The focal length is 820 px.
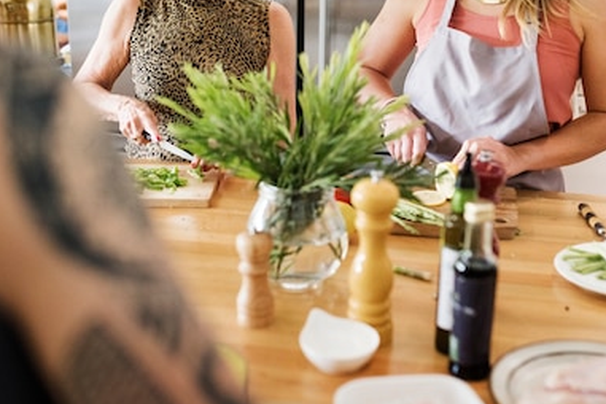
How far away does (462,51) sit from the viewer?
6.43 feet

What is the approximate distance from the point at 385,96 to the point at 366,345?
40.6 inches

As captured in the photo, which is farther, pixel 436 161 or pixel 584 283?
pixel 436 161

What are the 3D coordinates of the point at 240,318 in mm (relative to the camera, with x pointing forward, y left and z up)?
(1203, 88, -167)

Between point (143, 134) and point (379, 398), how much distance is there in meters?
1.50

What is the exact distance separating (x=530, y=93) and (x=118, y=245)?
1600 millimetres

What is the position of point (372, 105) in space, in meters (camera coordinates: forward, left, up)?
(1.29, -0.11, 0.15)

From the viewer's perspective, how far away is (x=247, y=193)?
1.76 metres

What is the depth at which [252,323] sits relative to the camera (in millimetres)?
1196

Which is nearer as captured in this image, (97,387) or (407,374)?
(97,387)

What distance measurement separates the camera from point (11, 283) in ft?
1.52

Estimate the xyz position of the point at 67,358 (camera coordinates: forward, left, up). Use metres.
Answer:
(0.46, 0.13, -0.08)

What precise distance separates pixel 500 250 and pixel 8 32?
102cm

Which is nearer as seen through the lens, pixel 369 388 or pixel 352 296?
pixel 369 388

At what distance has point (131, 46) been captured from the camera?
2446 mm

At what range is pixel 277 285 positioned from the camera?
4.33ft

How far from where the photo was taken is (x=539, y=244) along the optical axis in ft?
4.94

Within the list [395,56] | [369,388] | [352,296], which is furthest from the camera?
[395,56]

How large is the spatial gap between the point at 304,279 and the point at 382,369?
0.25 m

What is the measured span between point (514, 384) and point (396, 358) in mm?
167

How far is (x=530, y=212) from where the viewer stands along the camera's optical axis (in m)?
1.67

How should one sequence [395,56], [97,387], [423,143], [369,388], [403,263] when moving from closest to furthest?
[97,387] → [369,388] → [403,263] → [423,143] → [395,56]

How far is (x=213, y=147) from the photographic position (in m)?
1.26
